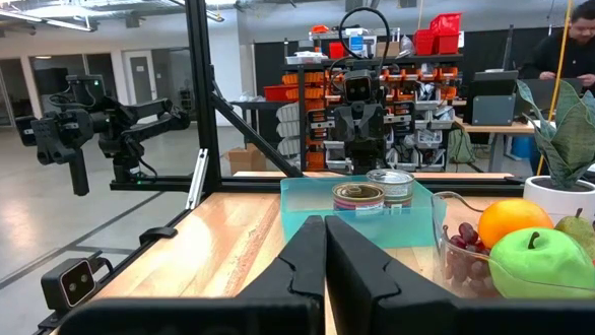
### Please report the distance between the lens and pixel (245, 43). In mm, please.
4806 mm

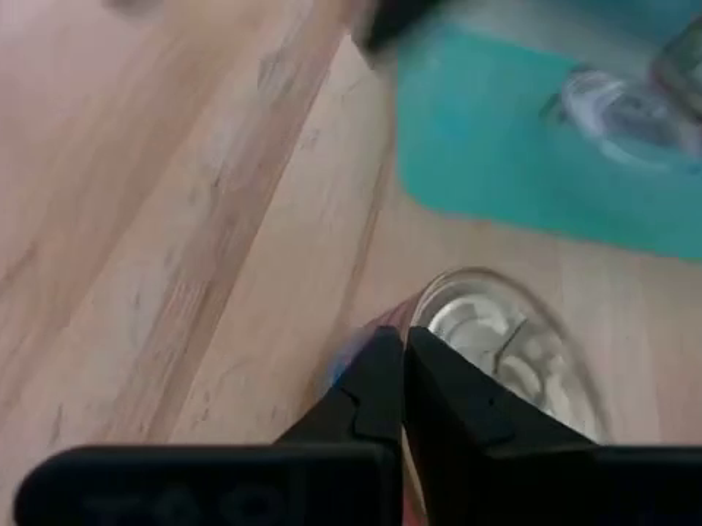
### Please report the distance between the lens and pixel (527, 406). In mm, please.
67 mm

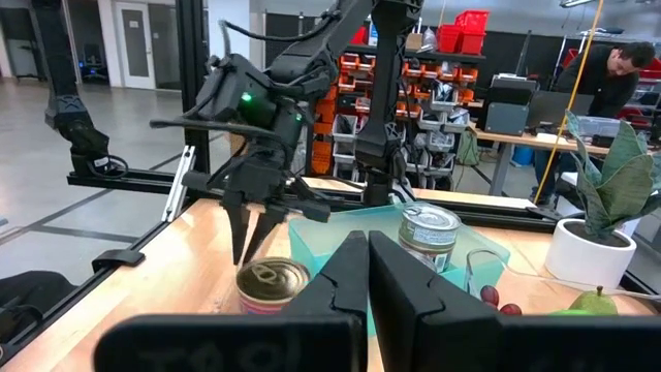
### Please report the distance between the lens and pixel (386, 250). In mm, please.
88 mm

